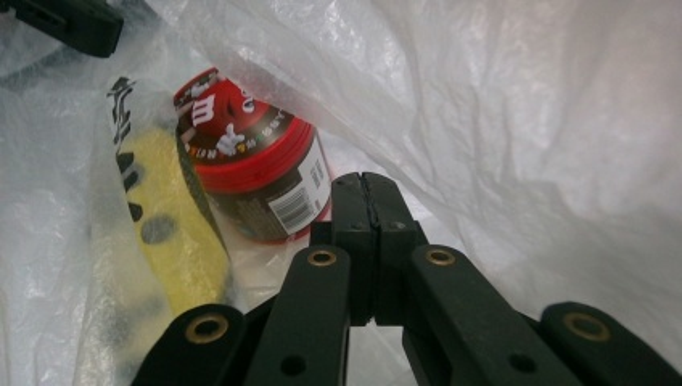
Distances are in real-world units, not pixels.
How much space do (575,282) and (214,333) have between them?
169mm

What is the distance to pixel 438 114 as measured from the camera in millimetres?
223

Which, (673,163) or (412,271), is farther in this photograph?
(673,163)

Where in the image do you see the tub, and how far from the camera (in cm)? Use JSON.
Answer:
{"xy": [259, 169], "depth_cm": 13.6}

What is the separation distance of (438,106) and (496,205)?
3.00 inches

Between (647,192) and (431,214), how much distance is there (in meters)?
0.112

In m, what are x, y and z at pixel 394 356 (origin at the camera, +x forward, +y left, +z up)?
(0.151, -0.024, -0.070)

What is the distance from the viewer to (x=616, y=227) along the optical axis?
0.174m

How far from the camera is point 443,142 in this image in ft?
0.701

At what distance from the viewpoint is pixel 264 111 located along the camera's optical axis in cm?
14.0

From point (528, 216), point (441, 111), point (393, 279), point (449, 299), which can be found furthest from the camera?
point (441, 111)

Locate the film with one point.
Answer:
(521,121)

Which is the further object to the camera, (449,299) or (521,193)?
(521,193)

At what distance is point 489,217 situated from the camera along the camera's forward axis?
0.184m

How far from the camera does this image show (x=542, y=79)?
0.767ft

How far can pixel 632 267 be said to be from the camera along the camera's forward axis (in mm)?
163

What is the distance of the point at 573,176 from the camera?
7.56 inches

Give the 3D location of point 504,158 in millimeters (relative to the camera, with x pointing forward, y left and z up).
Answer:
(204, -97, 21)

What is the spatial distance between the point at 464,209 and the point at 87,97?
12.27 inches
